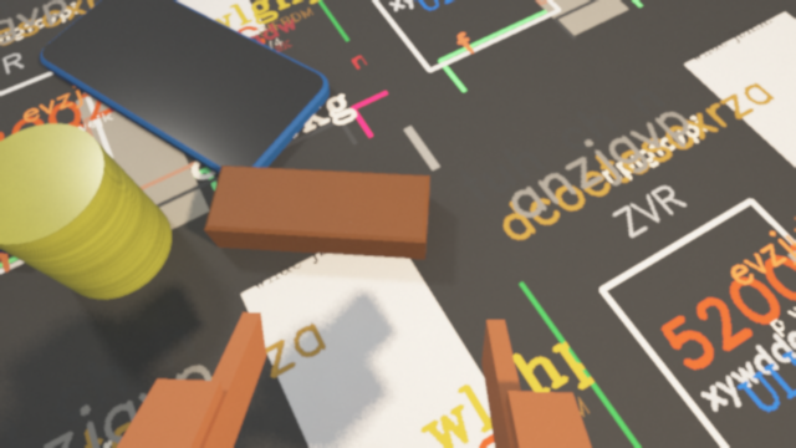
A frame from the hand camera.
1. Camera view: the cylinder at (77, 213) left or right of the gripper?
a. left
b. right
a
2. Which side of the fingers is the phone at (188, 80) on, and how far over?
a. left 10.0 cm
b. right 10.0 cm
a
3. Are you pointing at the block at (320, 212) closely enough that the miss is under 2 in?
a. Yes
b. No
a
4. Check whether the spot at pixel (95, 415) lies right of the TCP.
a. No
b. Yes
a
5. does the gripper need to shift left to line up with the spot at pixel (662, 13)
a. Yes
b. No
b
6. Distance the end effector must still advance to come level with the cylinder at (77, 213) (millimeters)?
26 mm.
